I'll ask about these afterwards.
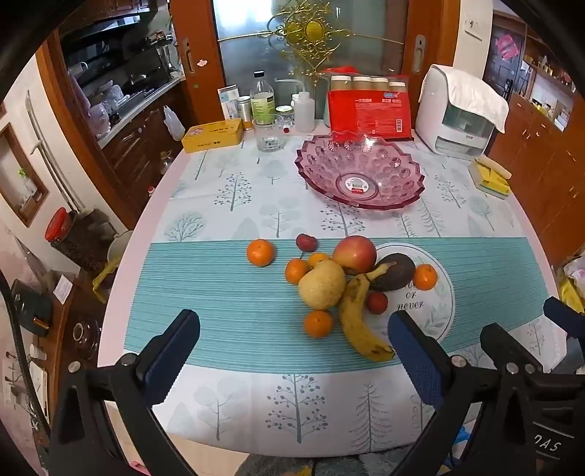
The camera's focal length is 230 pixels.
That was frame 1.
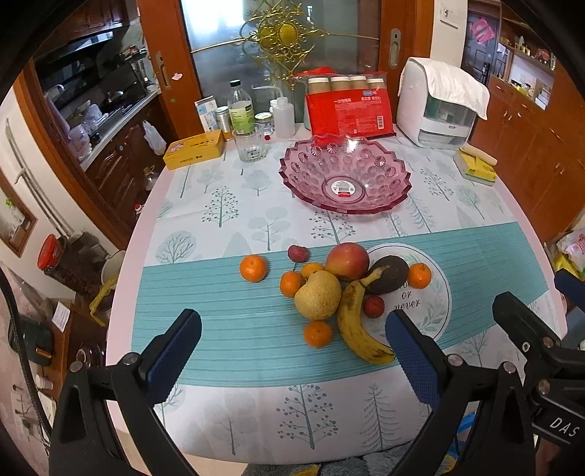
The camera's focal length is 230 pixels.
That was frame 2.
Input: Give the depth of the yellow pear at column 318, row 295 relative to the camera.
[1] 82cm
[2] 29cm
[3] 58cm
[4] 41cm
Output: 2
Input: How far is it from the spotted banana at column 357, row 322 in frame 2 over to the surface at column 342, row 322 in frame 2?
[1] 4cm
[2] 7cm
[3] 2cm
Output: 3
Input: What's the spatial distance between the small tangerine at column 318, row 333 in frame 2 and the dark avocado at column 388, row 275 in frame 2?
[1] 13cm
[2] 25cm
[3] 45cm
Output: 1
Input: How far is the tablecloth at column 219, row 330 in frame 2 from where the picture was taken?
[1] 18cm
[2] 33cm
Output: 2
